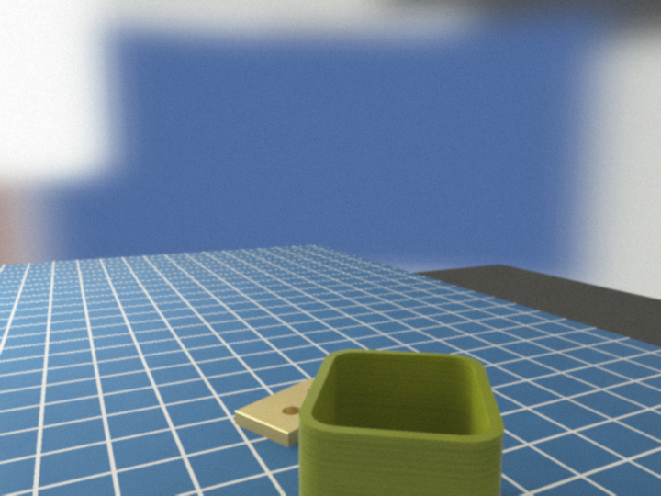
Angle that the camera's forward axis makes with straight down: 82 degrees
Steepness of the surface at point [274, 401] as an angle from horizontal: 0 degrees
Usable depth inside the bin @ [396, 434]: 94 millimetres
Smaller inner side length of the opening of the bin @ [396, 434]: 99 millimetres
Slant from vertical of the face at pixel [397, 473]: 0 degrees
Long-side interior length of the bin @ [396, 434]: 122 millimetres
